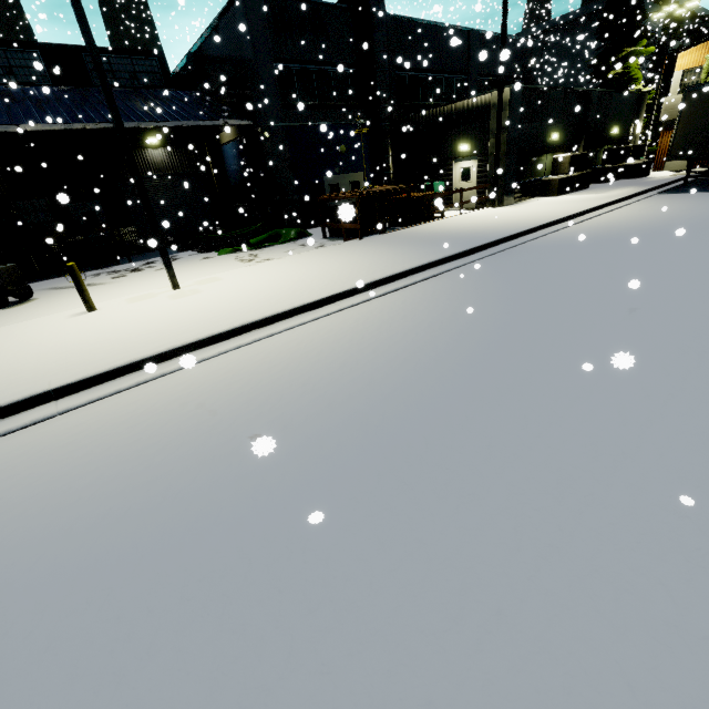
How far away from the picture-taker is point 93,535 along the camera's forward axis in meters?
3.02

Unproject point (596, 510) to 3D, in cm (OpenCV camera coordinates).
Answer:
(184, 118, 269)

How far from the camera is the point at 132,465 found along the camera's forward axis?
378cm

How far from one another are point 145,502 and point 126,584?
31.4 inches

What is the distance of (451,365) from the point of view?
4895mm

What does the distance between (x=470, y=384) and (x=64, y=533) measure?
14.2ft

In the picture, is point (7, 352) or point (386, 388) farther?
point (7, 352)

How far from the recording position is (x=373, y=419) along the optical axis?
4.00 metres

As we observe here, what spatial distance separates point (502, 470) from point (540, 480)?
0.98ft

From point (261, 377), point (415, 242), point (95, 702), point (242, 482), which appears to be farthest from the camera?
point (415, 242)

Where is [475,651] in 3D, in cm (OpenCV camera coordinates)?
(69, 169, 201)

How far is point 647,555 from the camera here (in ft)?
7.71

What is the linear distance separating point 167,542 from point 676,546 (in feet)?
12.2

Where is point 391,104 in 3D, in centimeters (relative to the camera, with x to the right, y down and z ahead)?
(212, -1426, 2023)

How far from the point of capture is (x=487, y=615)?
216cm

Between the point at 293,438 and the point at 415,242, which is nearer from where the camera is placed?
the point at 293,438

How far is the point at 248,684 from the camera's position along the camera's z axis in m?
2.00

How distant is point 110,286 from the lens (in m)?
12.2

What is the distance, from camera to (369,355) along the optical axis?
545 centimetres

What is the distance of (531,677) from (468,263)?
357 inches

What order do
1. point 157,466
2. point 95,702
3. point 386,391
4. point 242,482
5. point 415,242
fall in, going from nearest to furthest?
point 95,702 → point 242,482 → point 157,466 → point 386,391 → point 415,242

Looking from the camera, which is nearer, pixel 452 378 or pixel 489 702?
pixel 489 702

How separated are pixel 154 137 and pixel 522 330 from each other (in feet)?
79.3
